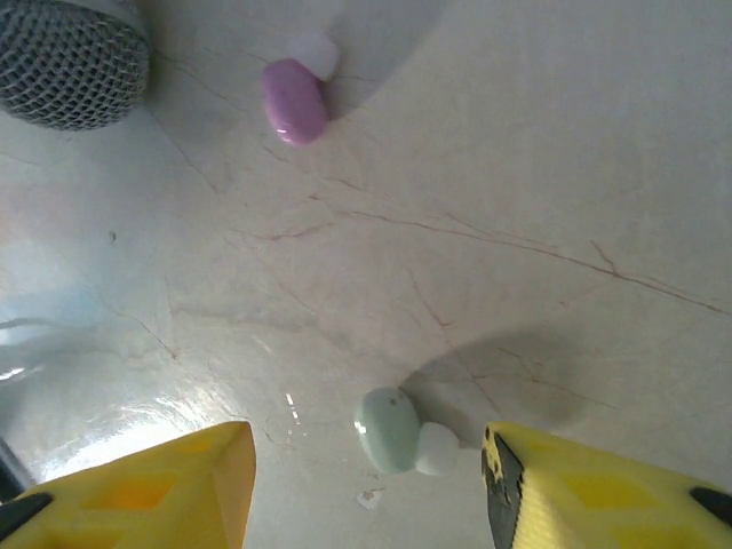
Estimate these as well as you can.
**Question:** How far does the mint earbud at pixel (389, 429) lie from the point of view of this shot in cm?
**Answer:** 11.2

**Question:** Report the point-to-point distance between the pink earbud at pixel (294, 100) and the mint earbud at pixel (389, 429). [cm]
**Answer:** 8.4

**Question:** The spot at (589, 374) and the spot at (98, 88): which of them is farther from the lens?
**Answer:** spot at (98, 88)

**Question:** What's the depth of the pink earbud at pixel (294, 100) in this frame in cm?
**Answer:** 10.8

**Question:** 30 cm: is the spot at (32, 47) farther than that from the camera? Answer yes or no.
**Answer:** no

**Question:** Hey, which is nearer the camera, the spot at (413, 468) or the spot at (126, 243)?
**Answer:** spot at (413, 468)

